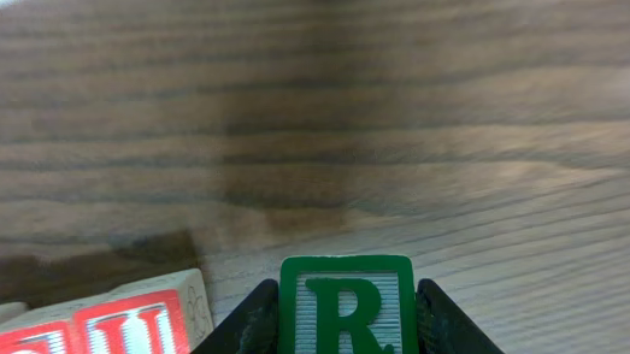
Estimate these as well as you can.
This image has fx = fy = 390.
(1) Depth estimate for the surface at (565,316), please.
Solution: 15.7 cm
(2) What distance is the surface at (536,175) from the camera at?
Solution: 15.8 cm
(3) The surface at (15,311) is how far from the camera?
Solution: 14.1 cm
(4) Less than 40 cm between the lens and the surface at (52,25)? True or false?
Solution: true
